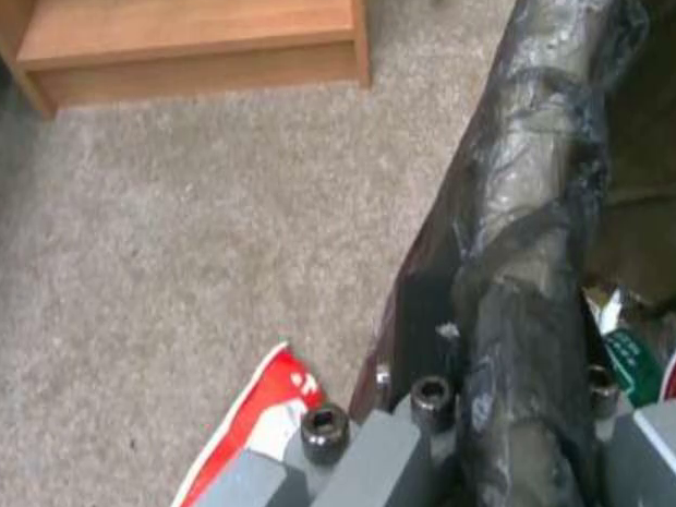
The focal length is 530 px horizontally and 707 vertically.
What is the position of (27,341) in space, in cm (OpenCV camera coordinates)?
(-29.9, 6.5, 55.9)

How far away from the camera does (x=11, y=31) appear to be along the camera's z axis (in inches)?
24.44

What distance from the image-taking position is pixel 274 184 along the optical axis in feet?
1.978

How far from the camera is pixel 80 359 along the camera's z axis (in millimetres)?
544

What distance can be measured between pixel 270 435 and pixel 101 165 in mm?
355

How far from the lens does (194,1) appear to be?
0.640m

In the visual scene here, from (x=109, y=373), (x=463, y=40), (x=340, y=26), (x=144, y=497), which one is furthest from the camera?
(x=463, y=40)

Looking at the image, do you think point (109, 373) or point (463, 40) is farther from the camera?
point (463, 40)

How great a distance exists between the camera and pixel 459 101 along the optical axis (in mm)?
619

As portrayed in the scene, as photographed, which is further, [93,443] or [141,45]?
[141,45]

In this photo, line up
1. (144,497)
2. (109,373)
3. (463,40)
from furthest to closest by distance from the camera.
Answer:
(463,40)
(109,373)
(144,497)

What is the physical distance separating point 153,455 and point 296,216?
220mm

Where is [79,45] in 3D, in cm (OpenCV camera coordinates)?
(-28.1, -17.2, 62.8)

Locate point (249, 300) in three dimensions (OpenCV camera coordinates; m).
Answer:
(-0.086, 0.035, 0.546)

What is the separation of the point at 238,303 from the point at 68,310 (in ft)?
0.561

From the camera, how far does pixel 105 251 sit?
0.594m

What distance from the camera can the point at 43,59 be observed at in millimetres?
625

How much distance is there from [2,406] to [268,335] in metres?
0.248

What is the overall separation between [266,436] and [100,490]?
0.168 metres

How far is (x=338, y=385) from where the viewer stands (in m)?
0.495

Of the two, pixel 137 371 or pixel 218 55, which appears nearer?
pixel 137 371

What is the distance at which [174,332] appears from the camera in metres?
0.543

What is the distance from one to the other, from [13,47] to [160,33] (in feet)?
0.505
